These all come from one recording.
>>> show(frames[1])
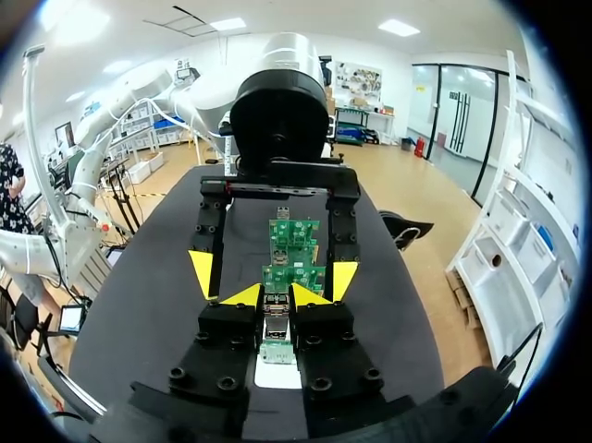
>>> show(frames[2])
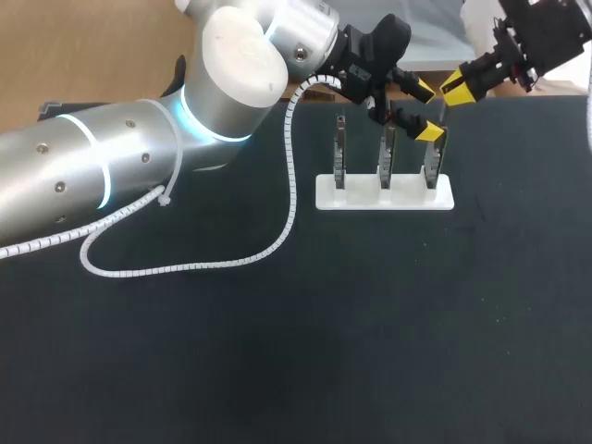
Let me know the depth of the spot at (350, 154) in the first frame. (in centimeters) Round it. around 316 cm
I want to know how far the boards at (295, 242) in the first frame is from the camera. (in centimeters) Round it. around 26 cm
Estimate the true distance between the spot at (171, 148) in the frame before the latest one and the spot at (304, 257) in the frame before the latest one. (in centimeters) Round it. around 480 cm
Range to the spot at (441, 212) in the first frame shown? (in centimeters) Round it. around 182 cm
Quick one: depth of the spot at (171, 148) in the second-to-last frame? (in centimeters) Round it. around 387 cm
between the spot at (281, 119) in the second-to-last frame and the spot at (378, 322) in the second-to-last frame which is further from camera the spot at (378, 322) in the second-to-last frame
